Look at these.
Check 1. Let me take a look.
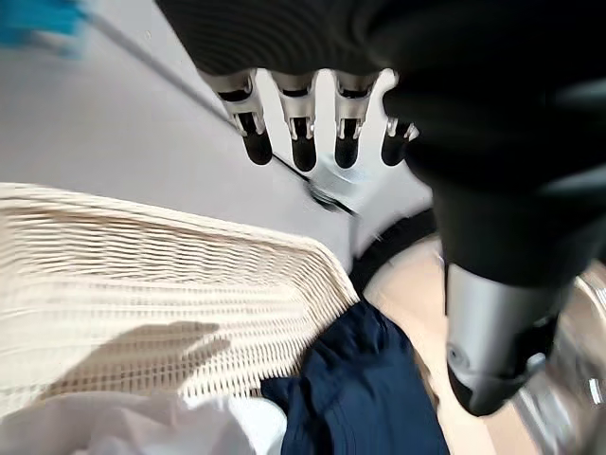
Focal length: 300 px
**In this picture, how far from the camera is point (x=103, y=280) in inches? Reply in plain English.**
Looking through the camera, point (x=103, y=280) is about 11.0 inches away.

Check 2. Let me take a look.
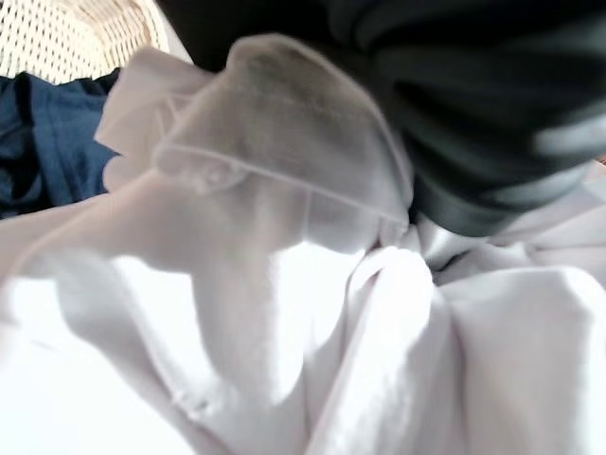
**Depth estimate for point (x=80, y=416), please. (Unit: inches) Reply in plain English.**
The scene depth at point (x=80, y=416) is 2.4 inches.

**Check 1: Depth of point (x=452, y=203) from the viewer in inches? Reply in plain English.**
From where the picture was taken, point (x=452, y=203) is about 2.5 inches away.

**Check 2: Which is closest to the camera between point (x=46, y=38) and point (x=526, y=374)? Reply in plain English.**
Of point (x=46, y=38) and point (x=526, y=374), the lower depth value goes to point (x=526, y=374).

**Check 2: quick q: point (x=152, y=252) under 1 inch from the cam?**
No

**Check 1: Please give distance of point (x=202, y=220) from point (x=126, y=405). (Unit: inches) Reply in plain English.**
The segment joining point (x=202, y=220) and point (x=126, y=405) has a length of 6.8 inches.

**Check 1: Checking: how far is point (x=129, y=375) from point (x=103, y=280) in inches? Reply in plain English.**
Point (x=129, y=375) and point (x=103, y=280) sit about 3.6 inches from each other.

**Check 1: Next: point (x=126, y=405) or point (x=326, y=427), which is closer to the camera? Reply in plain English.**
Of point (x=126, y=405) and point (x=326, y=427), nearest the camera position is point (x=126, y=405).

